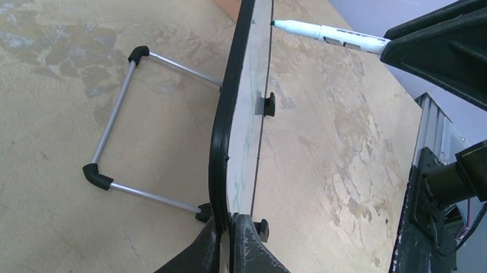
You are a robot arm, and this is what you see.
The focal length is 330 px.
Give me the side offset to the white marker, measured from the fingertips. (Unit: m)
right 0.064m
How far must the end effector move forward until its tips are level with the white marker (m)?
0.114m
